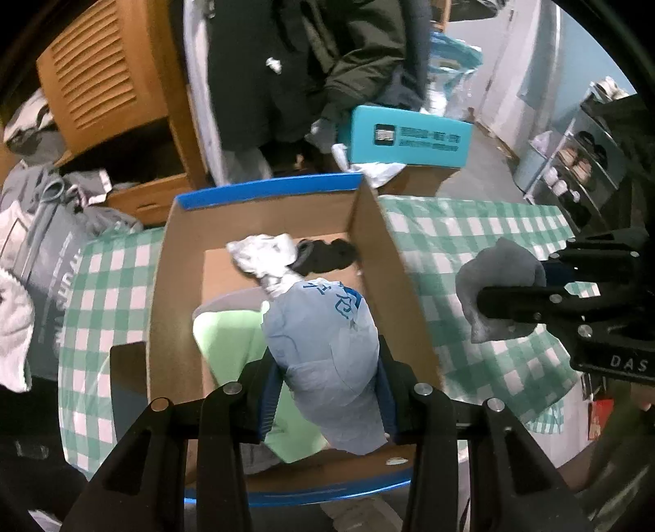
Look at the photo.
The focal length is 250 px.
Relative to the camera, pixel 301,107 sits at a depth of 47 centimetres.
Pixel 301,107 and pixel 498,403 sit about 59 centimetres from each other.
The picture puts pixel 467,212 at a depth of 40 centimetres.
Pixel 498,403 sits 6 centimetres from the camera.
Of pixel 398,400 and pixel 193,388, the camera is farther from pixel 193,388.
